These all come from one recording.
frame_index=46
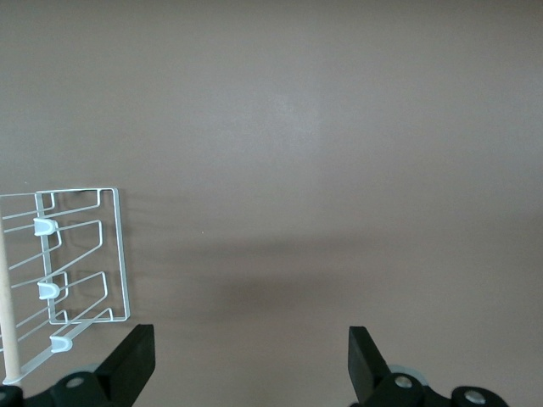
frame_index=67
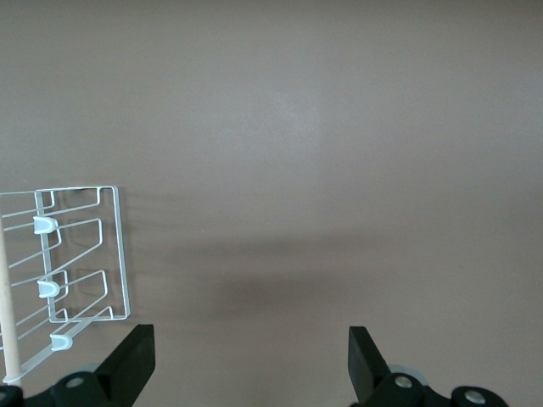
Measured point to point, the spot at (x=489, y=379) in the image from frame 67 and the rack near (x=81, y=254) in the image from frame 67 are 73.5 centimetres apart.
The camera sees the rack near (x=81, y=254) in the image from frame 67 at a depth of 54.7 centimetres.
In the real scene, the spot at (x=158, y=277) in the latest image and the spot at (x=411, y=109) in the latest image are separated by 49.9 centimetres, point to point.
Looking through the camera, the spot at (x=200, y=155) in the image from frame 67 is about 53.1 centimetres away.
